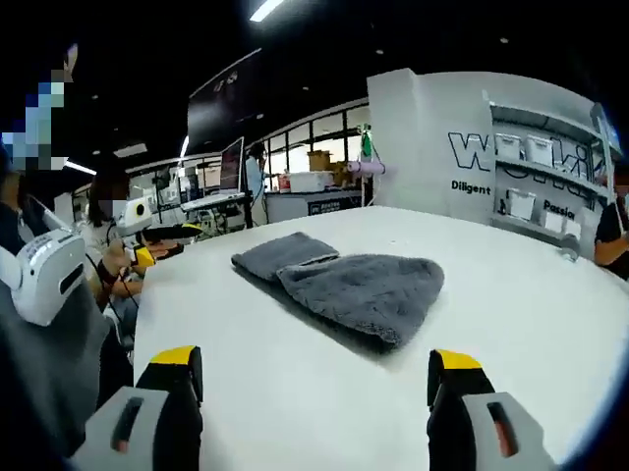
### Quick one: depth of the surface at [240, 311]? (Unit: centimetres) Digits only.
27.8

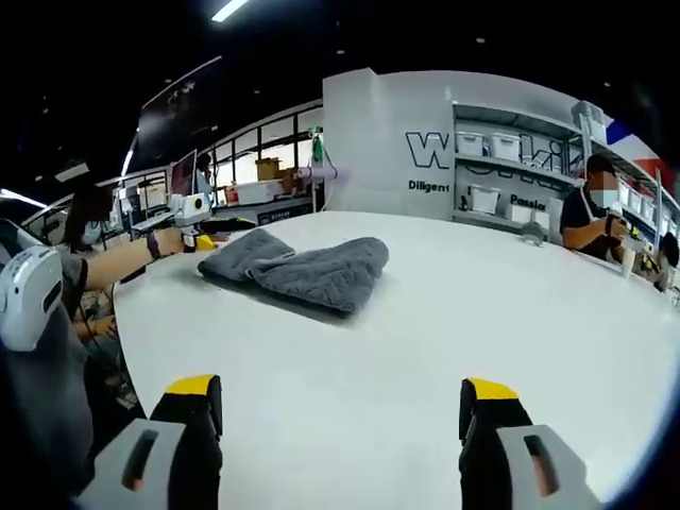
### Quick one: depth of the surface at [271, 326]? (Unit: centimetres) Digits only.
27.3

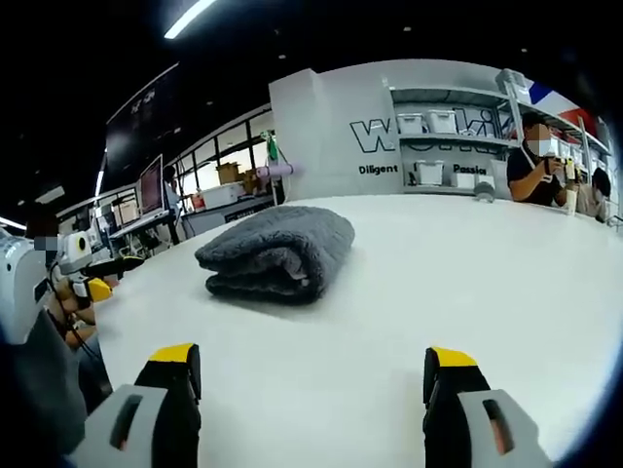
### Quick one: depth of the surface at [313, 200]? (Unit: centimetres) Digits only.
114.9

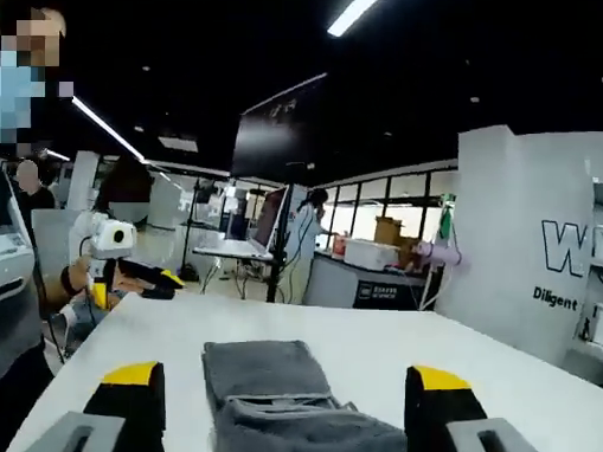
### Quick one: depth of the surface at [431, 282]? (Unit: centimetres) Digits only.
249.9

